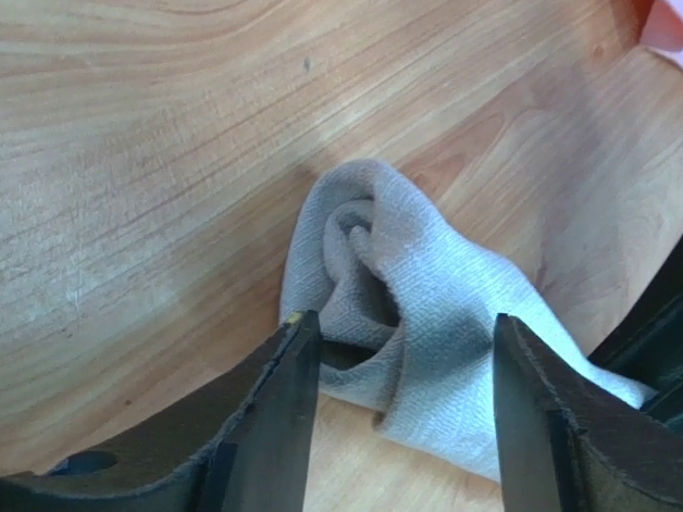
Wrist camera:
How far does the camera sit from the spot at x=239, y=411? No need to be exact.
around 0.10 m
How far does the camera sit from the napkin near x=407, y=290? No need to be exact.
around 0.15 m
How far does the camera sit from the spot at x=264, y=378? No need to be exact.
around 0.11 m
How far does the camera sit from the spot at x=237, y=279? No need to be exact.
around 0.17 m
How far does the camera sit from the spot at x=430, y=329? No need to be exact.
around 0.15 m
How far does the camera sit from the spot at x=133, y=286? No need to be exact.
around 0.15 m
